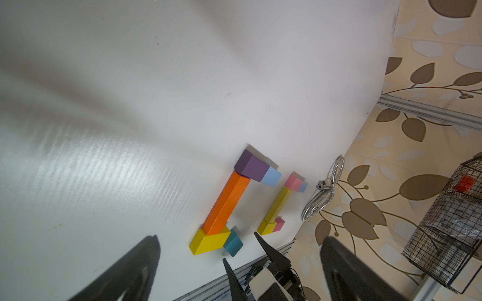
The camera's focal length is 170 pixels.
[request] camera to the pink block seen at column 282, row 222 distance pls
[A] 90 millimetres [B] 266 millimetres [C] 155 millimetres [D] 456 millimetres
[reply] [D]
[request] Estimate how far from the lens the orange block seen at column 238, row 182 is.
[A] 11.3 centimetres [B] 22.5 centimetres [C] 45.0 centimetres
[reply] [B]
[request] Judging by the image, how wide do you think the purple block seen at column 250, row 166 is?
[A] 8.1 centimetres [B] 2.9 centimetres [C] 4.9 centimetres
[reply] [B]
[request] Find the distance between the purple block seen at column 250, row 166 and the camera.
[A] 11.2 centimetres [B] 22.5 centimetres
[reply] [B]
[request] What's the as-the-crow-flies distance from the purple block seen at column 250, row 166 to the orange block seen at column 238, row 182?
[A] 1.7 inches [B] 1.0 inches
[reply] [B]
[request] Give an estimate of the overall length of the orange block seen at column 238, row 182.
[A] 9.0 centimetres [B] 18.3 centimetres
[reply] [A]
